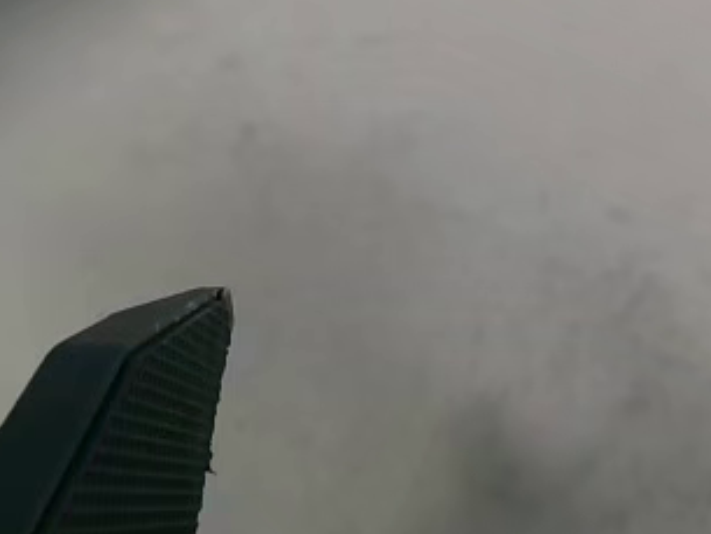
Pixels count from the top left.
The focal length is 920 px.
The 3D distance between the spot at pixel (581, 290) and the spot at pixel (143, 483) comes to 11 centimetres.
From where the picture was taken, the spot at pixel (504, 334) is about 17 centimetres away.
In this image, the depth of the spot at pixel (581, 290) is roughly 17 centimetres.
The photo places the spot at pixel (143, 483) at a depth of 8 centimetres.
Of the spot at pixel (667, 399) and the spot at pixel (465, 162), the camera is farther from the spot at pixel (465, 162).
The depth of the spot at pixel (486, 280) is 17 centimetres.
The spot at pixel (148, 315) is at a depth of 9 centimetres.
